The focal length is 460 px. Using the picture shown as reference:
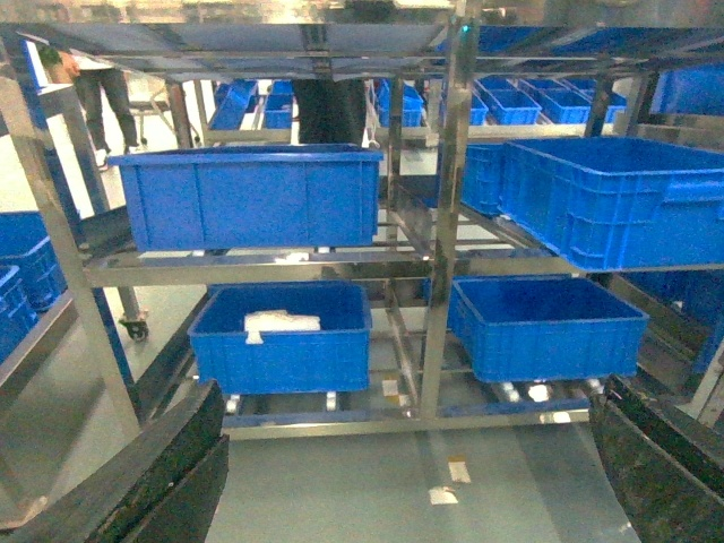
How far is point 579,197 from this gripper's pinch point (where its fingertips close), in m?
0.739

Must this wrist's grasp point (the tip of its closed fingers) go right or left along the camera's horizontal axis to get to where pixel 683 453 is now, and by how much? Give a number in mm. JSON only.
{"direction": "right", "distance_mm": 43}

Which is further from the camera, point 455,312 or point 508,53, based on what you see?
point 455,312

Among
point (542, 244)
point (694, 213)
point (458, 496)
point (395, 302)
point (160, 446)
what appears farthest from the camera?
point (395, 302)

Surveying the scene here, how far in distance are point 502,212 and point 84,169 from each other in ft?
3.997

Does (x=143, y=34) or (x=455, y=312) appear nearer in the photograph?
(x=143, y=34)

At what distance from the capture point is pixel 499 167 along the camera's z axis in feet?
3.595

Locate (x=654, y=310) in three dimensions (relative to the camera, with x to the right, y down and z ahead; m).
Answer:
(0.889, 0.092, 1.438)

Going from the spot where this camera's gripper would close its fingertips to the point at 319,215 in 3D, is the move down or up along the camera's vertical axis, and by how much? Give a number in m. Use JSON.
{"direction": "up", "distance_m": 0.146}

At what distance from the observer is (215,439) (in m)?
0.119

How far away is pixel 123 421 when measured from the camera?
98.4 centimetres

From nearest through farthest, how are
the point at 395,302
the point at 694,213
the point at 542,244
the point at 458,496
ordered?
the point at 694,213 < the point at 542,244 < the point at 458,496 < the point at 395,302

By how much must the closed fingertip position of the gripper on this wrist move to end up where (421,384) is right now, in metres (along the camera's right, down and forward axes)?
(0.097, 0.202, 0.899)

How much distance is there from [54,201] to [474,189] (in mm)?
944

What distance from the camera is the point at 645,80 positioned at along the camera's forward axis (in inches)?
53.35

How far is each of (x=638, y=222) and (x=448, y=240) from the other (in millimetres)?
299

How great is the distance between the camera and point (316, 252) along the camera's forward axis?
87.4cm

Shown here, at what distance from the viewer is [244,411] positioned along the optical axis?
116.8 centimetres

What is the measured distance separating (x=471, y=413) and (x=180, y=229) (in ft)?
2.462

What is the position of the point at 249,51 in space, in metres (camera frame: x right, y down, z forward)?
(-0.229, -0.428, 0.845)

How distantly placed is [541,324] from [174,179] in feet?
2.825

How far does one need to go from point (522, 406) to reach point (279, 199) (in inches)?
28.95

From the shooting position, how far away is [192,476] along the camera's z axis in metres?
0.091

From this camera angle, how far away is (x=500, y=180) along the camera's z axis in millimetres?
1097

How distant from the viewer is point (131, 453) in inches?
2.95

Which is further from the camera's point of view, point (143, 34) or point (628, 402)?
point (143, 34)

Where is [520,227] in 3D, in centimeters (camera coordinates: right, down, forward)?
(33.0, -12.0, 102.0)
